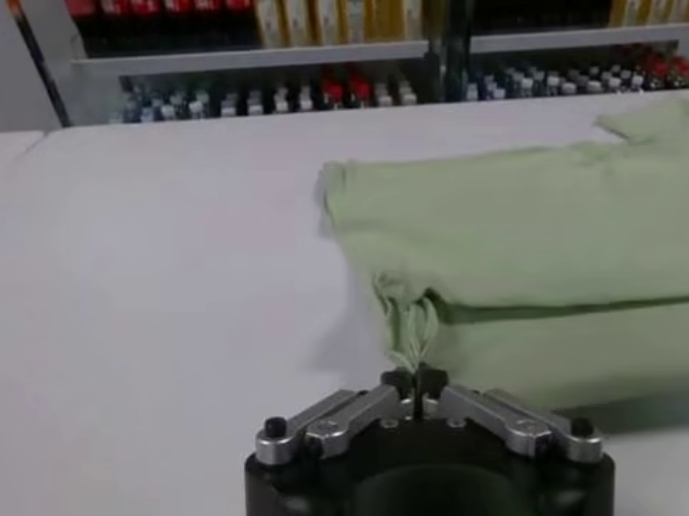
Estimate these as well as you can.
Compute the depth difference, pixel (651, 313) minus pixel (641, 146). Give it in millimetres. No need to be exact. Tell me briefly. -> That's about -188mm.
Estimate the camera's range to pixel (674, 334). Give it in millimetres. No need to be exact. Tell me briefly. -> About 262mm.
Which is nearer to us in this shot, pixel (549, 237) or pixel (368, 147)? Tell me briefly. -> I'd say pixel (549, 237).
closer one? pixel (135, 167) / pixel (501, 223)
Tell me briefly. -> That would be pixel (501, 223).
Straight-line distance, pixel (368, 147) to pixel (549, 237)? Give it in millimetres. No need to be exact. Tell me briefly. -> About 236mm.
